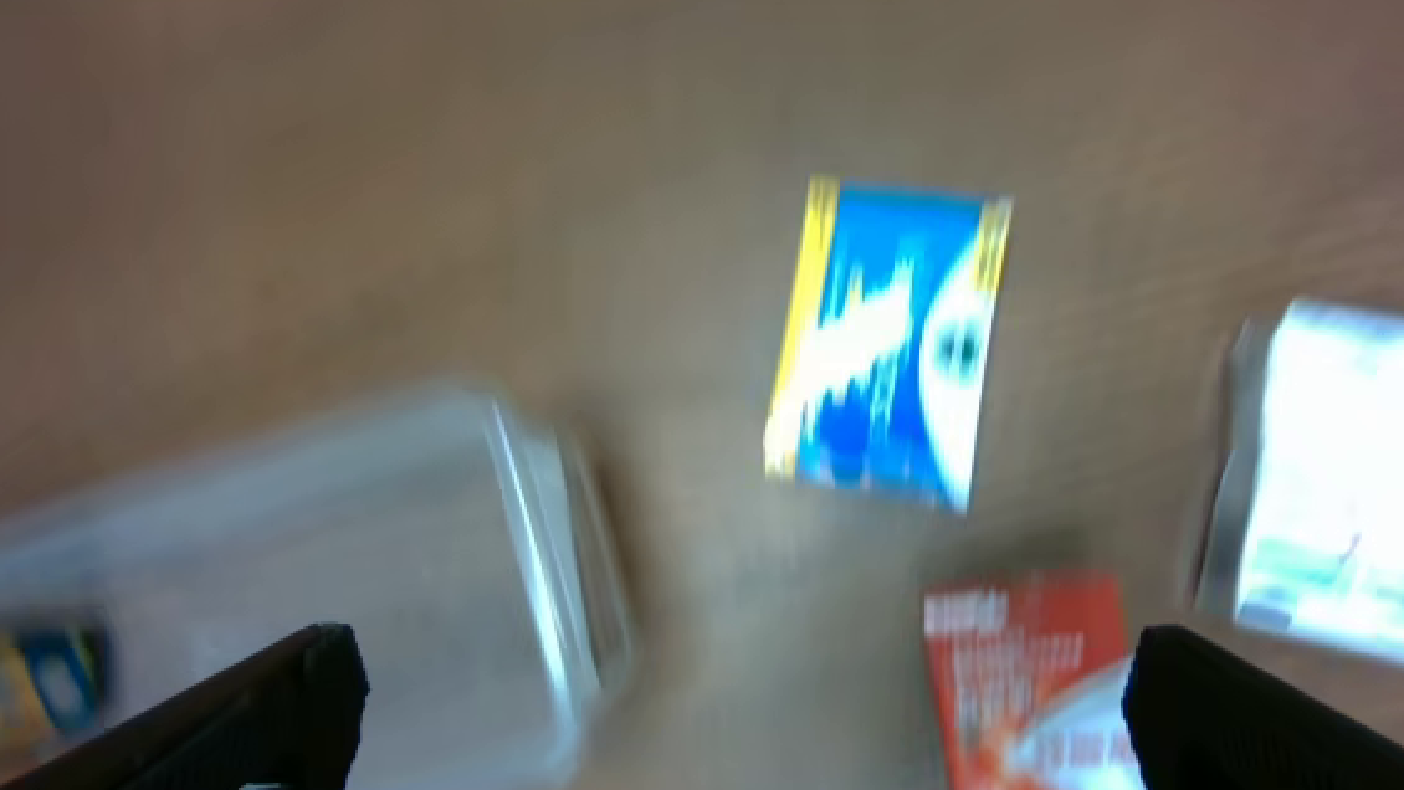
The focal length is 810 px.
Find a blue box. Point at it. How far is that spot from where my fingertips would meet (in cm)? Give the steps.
Where the fingertips would meet: at (731, 672), depth ≈ 9.5 cm
Blue box: at (890, 341), depth ≈ 31.8 cm
Ahead = object depth − fingertip depth = 31.8 − 9.5 = 22.3 cm
Right of the fingertips ≈ 6.2 cm
Down from the fingertips ≈ -4.9 cm
Total distance = √(ahead² + right² + down²) = √(22.3² + 6.2² + (-4.9)²) = 23.7 cm
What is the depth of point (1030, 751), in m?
0.287
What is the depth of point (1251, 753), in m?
0.071
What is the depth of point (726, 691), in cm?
33.8
